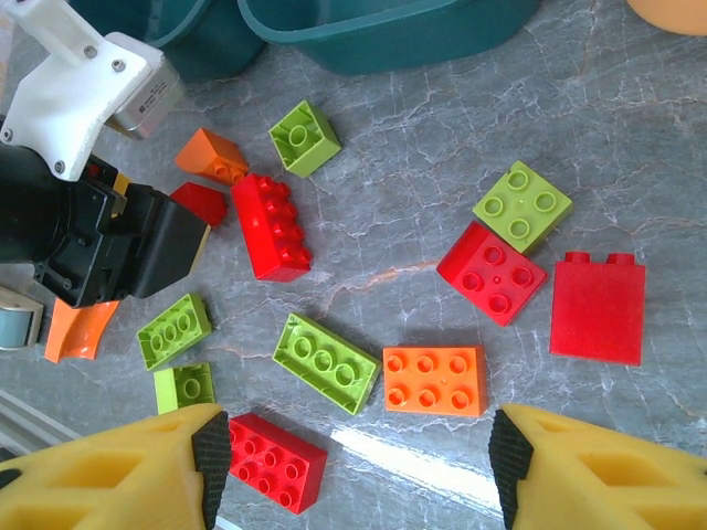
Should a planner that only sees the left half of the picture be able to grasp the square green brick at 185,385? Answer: yes
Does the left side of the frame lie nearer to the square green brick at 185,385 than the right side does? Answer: yes
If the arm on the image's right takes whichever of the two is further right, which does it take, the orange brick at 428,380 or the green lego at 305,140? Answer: the orange brick
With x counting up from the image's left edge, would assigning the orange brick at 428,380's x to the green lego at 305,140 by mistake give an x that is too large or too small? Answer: too large
